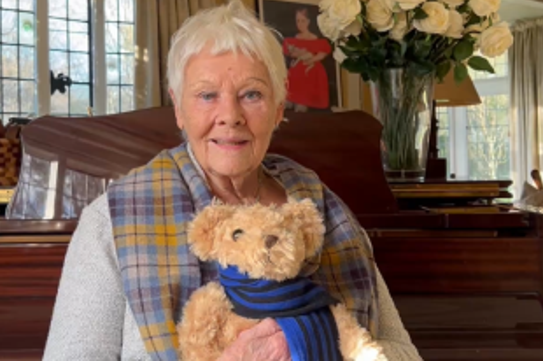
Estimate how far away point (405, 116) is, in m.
2.031
